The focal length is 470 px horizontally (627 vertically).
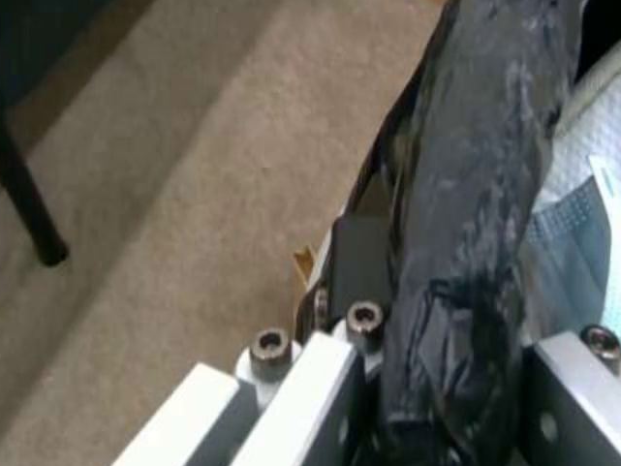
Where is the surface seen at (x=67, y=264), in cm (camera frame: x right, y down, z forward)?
(-26.9, 2.6, 55.7)

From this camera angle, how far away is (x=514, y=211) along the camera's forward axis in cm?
7.3

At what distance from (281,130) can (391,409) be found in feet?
2.018

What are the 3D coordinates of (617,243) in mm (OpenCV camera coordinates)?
(85, 2, 124)

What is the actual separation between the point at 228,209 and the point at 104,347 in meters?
0.180

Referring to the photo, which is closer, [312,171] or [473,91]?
[473,91]

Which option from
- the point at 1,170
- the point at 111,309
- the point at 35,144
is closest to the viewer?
the point at 1,170

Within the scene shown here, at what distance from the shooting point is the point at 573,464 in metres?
0.072

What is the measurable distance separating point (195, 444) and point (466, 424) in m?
0.041

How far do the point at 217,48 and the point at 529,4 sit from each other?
27.38 inches

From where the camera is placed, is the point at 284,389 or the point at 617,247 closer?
the point at 284,389

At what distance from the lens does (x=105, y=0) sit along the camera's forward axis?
0.465 metres

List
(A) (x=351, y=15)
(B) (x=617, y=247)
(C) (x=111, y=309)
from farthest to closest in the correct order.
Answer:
(A) (x=351, y=15), (C) (x=111, y=309), (B) (x=617, y=247)

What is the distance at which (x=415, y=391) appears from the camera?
0.071 metres

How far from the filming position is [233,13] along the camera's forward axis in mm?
760

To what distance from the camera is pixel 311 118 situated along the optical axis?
68.7 cm

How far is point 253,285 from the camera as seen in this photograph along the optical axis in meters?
0.570

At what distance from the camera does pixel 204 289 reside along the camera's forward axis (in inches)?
22.14

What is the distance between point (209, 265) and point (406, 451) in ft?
1.705

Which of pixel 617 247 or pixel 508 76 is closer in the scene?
pixel 508 76

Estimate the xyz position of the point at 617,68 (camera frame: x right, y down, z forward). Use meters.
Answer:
(0.112, -0.045, 0.160)

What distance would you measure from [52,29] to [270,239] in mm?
282

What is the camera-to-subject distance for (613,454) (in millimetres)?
63
